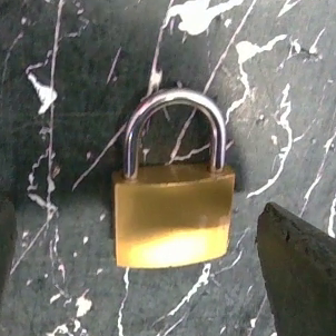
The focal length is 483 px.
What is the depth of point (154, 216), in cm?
14.4
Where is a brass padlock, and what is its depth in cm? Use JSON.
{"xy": [175, 202], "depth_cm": 14.3}
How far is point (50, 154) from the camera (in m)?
0.143
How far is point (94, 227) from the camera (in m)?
0.158
